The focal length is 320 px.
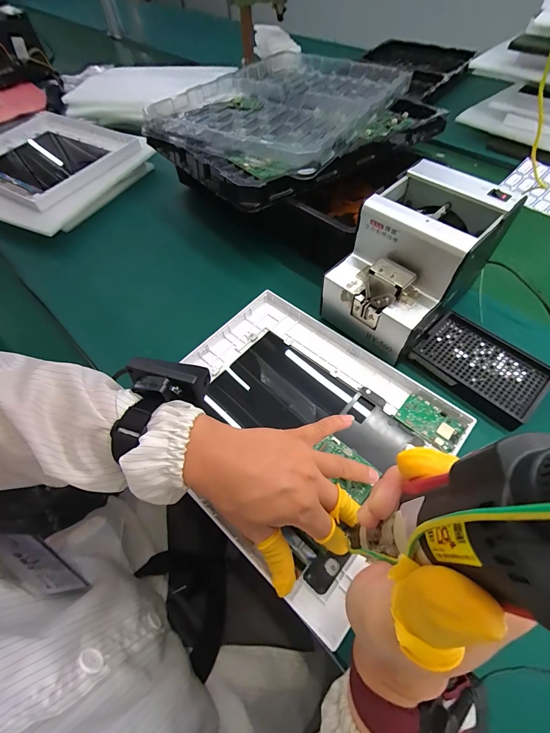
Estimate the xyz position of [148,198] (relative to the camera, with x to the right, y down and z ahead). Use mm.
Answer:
(-283, -375, 708)

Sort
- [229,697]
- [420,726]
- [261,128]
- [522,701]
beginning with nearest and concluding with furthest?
[420,726], [522,701], [229,697], [261,128]

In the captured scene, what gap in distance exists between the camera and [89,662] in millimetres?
243

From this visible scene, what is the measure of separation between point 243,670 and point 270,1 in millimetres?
1475

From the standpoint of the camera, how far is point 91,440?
24.7cm

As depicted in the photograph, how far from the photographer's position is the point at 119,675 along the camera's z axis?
25.3 cm

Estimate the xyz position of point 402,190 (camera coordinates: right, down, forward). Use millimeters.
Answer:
(155, -214, 385)

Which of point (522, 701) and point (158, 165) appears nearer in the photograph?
point (522, 701)

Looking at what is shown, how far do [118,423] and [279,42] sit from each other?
4.364ft

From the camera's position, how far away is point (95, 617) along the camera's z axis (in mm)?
275

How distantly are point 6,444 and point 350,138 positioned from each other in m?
0.588

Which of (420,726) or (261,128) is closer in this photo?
(420,726)

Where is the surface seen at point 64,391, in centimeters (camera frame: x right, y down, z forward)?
(-17.4, 2.1, 26.2)

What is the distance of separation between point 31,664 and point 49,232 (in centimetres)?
64.6

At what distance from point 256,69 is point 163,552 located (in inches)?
36.96

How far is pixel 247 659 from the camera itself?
387mm

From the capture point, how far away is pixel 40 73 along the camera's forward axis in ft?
4.085

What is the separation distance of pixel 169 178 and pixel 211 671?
0.920 metres

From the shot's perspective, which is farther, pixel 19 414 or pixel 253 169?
pixel 253 169

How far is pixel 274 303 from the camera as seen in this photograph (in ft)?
1.531

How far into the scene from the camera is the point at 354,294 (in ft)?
1.201

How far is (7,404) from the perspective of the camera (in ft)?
0.780

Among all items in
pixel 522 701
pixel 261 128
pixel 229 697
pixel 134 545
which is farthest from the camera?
pixel 261 128
